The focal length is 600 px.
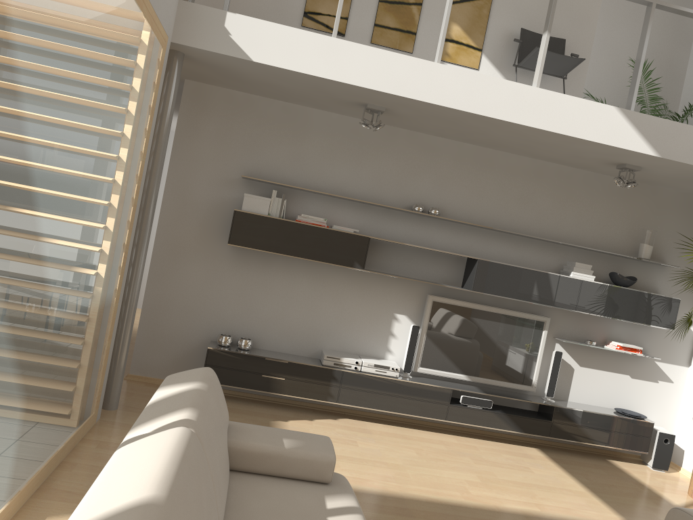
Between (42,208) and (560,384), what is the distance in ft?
16.4

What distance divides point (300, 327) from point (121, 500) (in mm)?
4052

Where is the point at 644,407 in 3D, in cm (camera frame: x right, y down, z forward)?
(299, 148, 602)

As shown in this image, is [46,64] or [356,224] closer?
[46,64]

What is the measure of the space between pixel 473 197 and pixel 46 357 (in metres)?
4.00

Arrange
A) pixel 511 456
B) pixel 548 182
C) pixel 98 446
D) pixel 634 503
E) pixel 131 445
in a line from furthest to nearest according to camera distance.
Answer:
pixel 548 182, pixel 511 456, pixel 634 503, pixel 98 446, pixel 131 445

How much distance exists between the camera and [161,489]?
154cm

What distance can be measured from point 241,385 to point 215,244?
1272mm

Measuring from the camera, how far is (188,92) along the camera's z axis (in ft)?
17.3

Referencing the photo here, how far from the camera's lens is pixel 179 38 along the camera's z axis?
13.8 feet

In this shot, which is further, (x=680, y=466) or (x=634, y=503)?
(x=680, y=466)

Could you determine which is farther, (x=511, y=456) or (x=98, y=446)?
(x=511, y=456)

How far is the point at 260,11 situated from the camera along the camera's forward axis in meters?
5.33

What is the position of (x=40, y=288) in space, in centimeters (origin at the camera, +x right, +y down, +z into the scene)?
(-133, 12, 260)

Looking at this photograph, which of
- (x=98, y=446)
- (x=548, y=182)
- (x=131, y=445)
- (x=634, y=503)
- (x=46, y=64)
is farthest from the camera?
(x=548, y=182)

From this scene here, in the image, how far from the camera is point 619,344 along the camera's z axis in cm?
571

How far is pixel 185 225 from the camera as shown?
17.5ft

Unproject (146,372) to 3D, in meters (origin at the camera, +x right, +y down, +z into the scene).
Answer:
(-1.79, 1.00, 5.36)

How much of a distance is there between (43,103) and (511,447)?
4.86 metres

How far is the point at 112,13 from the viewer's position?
2837 mm

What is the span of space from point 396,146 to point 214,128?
1.66 m

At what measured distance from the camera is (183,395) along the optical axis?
94.4 inches

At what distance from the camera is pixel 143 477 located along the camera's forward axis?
160 cm
